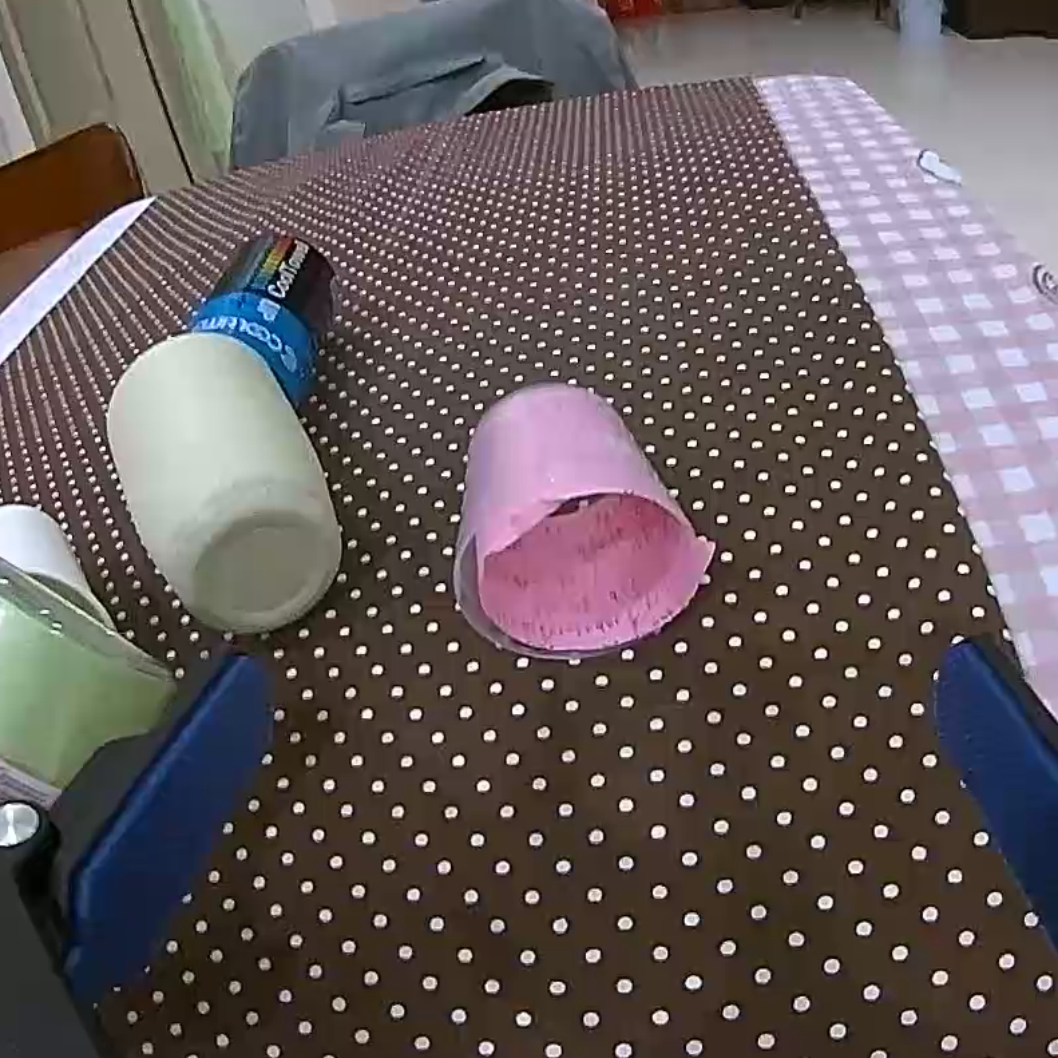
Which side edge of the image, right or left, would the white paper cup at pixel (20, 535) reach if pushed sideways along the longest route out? right
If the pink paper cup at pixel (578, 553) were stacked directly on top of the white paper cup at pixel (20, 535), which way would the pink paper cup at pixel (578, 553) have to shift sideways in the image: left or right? left
